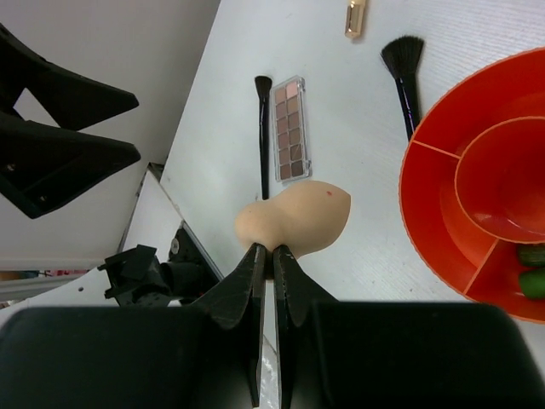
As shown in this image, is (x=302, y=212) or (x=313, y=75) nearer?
(x=302, y=212)

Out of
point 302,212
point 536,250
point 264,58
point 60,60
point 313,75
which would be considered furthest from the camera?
point 60,60

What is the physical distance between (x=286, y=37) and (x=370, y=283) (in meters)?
0.332

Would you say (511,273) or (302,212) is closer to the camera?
(302,212)

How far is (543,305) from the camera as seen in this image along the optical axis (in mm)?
194

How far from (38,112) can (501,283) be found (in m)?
0.698

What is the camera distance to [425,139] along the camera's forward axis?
228 mm

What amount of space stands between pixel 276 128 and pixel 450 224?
260mm

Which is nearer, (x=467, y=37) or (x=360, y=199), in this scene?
(x=467, y=37)

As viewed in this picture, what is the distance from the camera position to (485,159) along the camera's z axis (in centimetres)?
19.6

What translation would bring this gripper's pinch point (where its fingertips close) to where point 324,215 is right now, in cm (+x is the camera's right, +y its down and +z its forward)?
(2.4, -1.5, 0.2)

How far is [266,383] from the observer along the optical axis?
1.453 ft

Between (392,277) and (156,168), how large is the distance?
578 millimetres

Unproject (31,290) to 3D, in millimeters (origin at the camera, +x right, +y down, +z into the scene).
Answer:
(-535, 198, 747)

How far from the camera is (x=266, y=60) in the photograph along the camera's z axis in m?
0.475

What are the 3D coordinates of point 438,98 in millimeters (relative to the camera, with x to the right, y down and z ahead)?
(154, -95, 303)

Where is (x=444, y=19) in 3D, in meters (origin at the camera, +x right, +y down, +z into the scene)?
(0.159, -0.168, 0.302)

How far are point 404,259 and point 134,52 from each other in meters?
0.588

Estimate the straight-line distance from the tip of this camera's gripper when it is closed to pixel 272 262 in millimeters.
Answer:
16

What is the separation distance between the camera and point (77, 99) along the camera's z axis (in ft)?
0.991

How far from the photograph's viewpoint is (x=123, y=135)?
69.6cm

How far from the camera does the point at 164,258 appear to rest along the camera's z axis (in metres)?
0.672

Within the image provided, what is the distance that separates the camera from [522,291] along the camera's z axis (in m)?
0.212

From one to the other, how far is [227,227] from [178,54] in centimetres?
38.1

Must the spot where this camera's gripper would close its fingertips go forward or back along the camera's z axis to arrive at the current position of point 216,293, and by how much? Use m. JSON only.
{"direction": "back", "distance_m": 0.060}

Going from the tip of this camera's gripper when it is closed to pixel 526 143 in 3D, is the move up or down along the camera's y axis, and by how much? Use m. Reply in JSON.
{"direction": "up", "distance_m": 0.056}

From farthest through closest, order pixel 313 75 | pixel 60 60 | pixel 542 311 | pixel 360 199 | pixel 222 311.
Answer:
pixel 60 60
pixel 313 75
pixel 360 199
pixel 542 311
pixel 222 311
